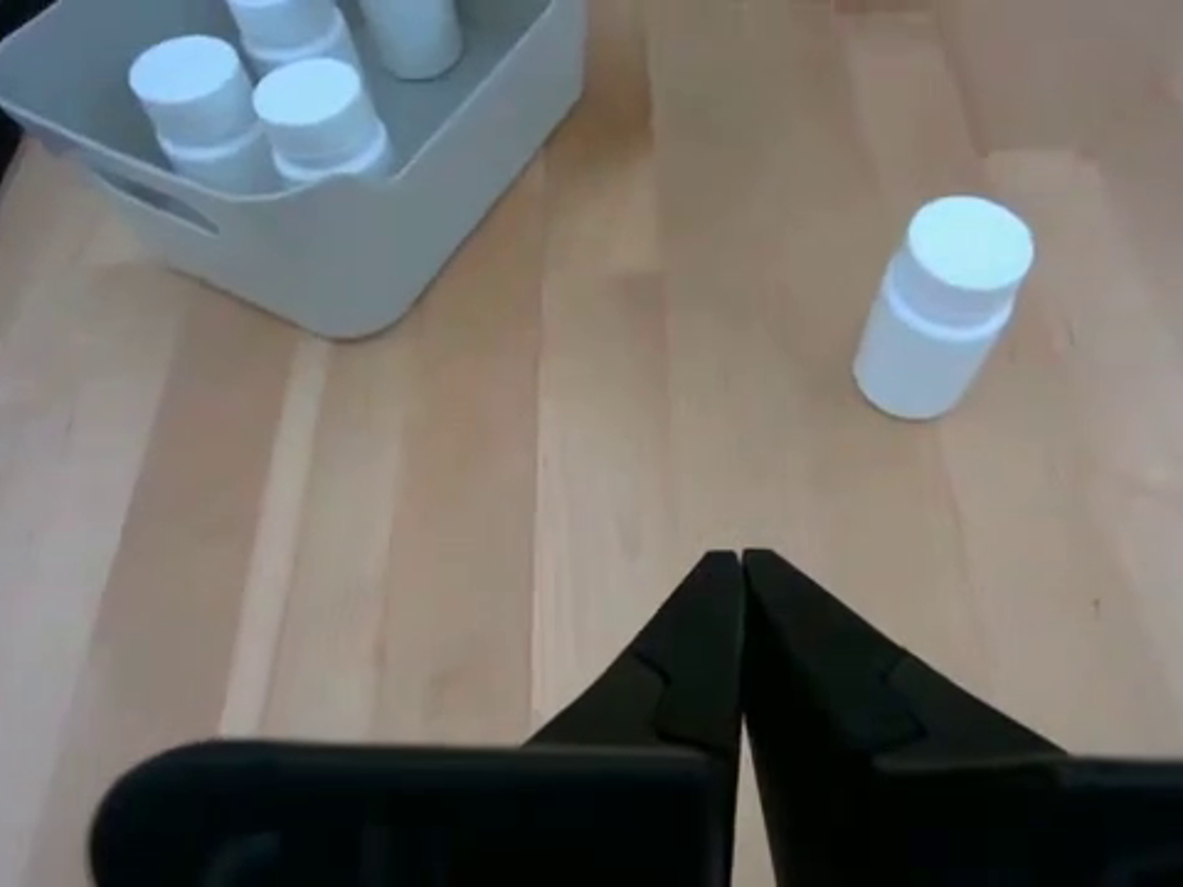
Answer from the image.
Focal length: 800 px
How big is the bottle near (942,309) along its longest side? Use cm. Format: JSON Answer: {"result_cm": 7.5}
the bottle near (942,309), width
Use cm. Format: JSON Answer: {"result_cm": 3.8}
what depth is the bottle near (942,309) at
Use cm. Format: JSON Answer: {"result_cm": 23.1}
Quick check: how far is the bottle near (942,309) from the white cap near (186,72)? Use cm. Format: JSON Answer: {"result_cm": 25.8}
